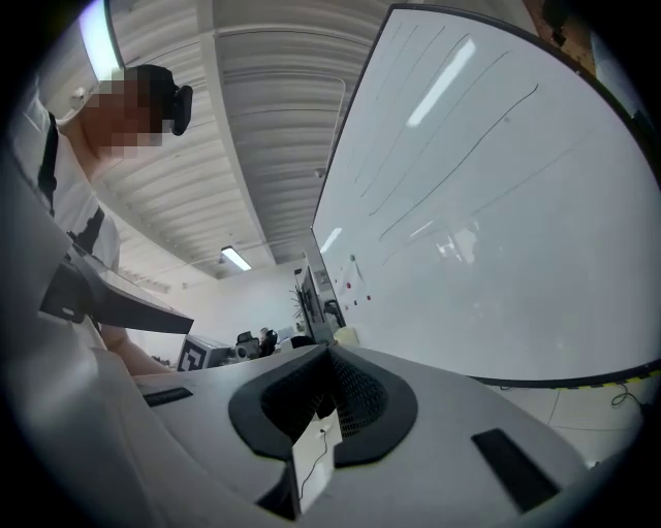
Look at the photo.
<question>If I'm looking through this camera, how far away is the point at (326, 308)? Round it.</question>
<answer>Close to 2.5 m.</answer>
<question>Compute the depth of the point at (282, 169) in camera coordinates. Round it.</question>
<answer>About 1.9 m.</answer>
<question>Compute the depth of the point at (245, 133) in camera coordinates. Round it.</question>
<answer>The depth is 1.3 m.</answer>
